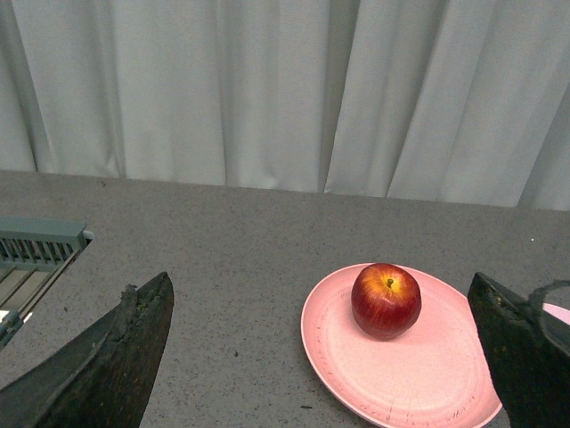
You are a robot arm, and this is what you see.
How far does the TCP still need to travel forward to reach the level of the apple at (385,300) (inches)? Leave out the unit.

8.2

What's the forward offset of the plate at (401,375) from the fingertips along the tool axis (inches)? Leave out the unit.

6.5

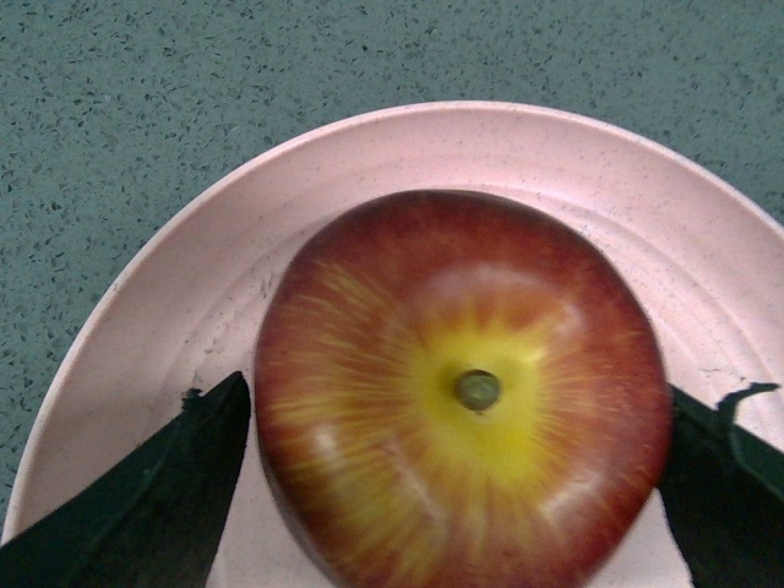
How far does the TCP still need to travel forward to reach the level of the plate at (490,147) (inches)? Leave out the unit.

2.6

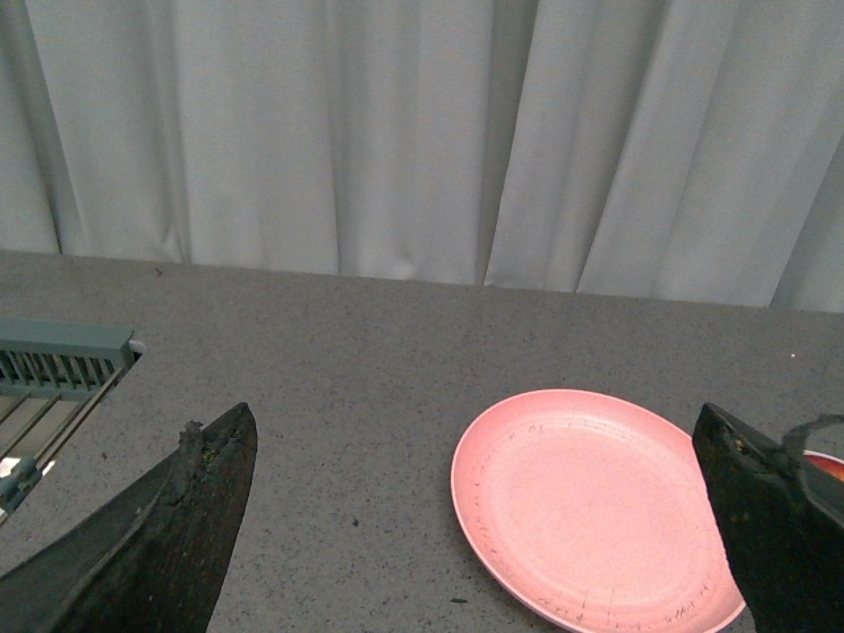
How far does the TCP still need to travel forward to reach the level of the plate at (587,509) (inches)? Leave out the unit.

8.0

